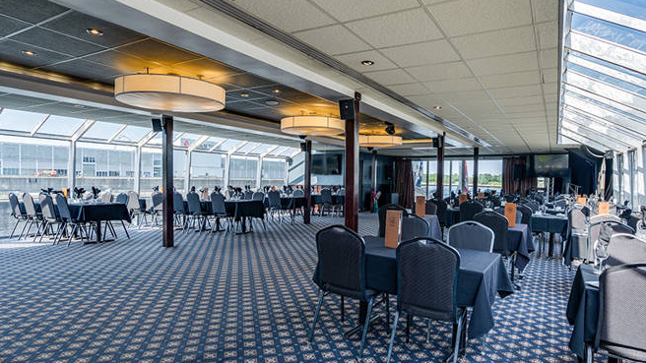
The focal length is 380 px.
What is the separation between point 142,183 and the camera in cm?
1365

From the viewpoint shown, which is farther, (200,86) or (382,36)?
(200,86)

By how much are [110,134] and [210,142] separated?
350 cm

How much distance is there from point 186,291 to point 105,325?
1.18 meters

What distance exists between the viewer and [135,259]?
7271 mm

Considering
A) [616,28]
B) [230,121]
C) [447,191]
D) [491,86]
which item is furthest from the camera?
[447,191]

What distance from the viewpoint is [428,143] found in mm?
14935

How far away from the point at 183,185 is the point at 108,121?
14.4 feet

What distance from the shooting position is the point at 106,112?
370 inches

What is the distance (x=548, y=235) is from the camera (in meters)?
10.5

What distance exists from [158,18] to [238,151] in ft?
44.0

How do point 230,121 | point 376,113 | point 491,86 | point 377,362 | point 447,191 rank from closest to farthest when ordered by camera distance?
point 377,362 → point 491,86 → point 376,113 → point 230,121 → point 447,191

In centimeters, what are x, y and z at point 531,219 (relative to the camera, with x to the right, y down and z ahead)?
(412, 76, 730)

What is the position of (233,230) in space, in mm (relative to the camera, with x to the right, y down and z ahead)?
(-2506, 1399, 11087)

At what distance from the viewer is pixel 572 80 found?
566 cm

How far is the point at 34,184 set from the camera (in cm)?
1113

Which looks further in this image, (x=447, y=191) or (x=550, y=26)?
(x=447, y=191)

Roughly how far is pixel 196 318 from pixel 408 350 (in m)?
2.24

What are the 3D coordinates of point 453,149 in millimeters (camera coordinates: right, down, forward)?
(6195, -1536, 17709)

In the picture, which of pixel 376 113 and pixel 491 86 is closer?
pixel 491 86

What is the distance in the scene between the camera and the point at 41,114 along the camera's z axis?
33.5 ft

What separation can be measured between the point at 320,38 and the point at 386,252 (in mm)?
2241

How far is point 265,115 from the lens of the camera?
10.2 metres
